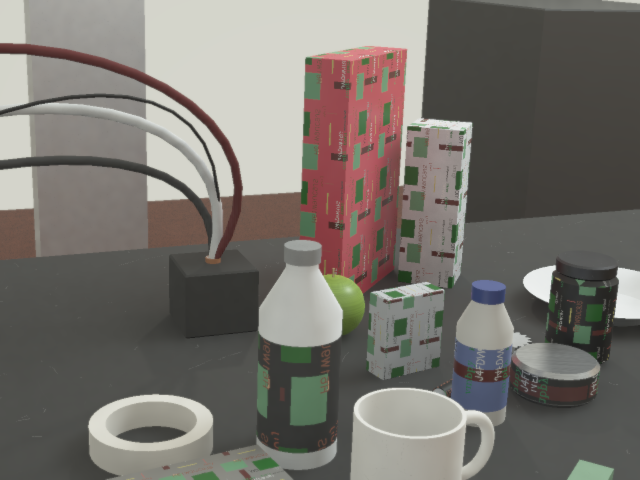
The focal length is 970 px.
**Question:** The spot at pixel (246, 402) is how far from the camera?
**Answer:** About 35.9 inches.

**Question:** Less than 80 inches between the lens and the spot at pixel (455, 309)? Return a boolean.
**Answer:** true

**Question:** How much distance separates the camera from the jar at (583, 302)?
**Answer:** Around 39.1 inches.

**Question:** Depth to the spot at pixel (177, 417), please.
**Answer:** Estimated at 33.6 inches.

**Question:** Compute the depth of the box at (353, 159) in camera coordinates.
**Answer:** The camera is 44.1 inches from the box at (353, 159).

**Question:** Which is farther out, the spot at pixel (467, 286) or the spot at pixel (245, 383)?
**Answer:** The spot at pixel (467, 286), I'd say.

**Question:** In this picture, how far from the camera is the can at (554, 375)?
**Answer:** 36.0 inches from the camera.

